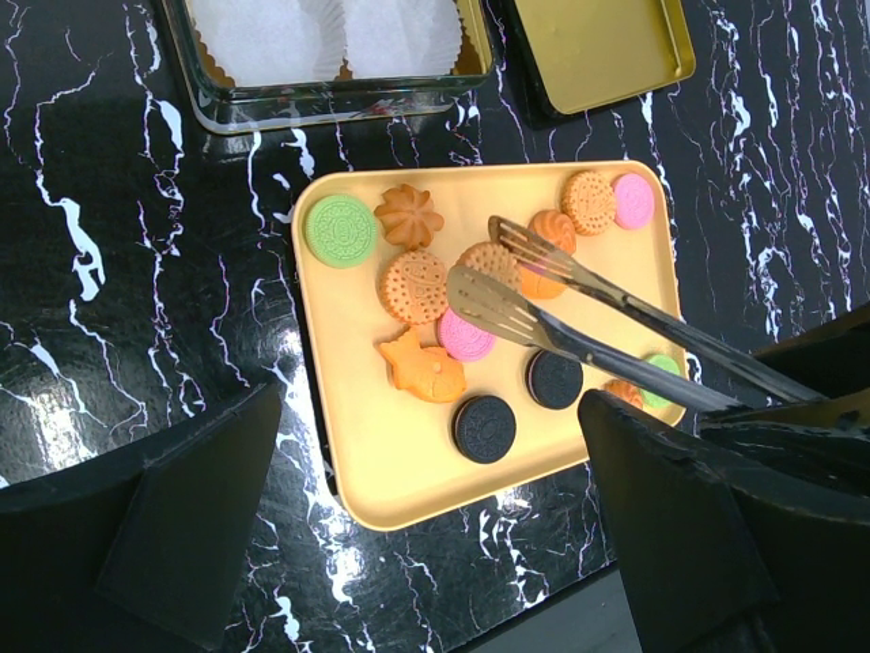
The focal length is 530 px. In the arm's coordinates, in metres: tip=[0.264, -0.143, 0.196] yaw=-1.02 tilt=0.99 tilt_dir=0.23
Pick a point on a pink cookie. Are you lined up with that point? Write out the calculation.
Pink cookie: pixel (466, 343)
Spot straight below the gripper: (294, 376)
Gap right in the image ≈ 0.111 m
Gap up in the image ≈ 0.022 m
Image right, in the arm's axes = (cos(yaw), sin(yaw)) = (cos(-1.02), sin(-1.02)) = (0.523, -0.852)
Image up, in the arm's axes = (-sin(yaw), cos(yaw)) = (0.852, 0.523)
Move = gap right × image right + gap up × image up = 0.111 × (0.523, -0.852) + 0.022 × (0.852, 0.523) = (0.077, -0.083) m
Goal = tip + move = (0.264, -0.143) + (0.077, -0.083) = (0.341, -0.226) m
Distance to move = √(0.077² + (-0.083)²) = 0.113 m
Lined up (within 0.02 m)? 0.113 ≥ 0.02, so no
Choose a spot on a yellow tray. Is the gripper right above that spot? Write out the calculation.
Yellow tray: pixel (403, 475)
Spot straight below the gripper: (294, 376)
Gap right in the image ≈ 0.071 m
Gap up in the image ≈ -0.064 m
Image right, in the arm's axes = (cos(yaw), sin(yaw)) = (cos(-1.02), sin(-1.02)) = (0.523, -0.852)
Image up, in the arm's axes = (-sin(yaw), cos(yaw)) = (0.852, 0.523)
Move = gap right × image right + gap up × image up = 0.071 × (0.523, -0.852) + (-0.064) × (0.852, 0.523) = (-0.017, -0.094) m
Goal = tip + move = (0.264, -0.143) + (-0.017, -0.094) = (0.247, -0.237) m
Distance to move = √((-0.017)² + (-0.094)²) = 0.096 m
Lined up (within 0.02 m)? 0.096 ≥ 0.02, so no
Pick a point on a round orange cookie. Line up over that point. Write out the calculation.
Round orange cookie: pixel (412, 291)
Spot straight below the gripper: (294, 376)
Gap right in the image ≈ 0.069 m
Gap up in the image ≈ 0.054 m
Image right, in the arm's axes = (cos(yaw), sin(yaw)) = (cos(-1.02), sin(-1.02)) = (0.523, -0.852)
Image up, in the arm's axes = (-sin(yaw), cos(yaw)) = (0.852, 0.523)
Move = gap right × image right + gap up × image up = 0.069 × (0.523, -0.852) + 0.054 × (0.852, 0.523) = (0.082, -0.031) m
Goal = tip + move = (0.264, -0.143) + (0.082, -0.031) = (0.346, -0.174) m
Distance to move = √(0.082² + (-0.031)²) = 0.088 m
Lined up before moving (within 0.02 m)? 0.088 ≥ 0.02, so no
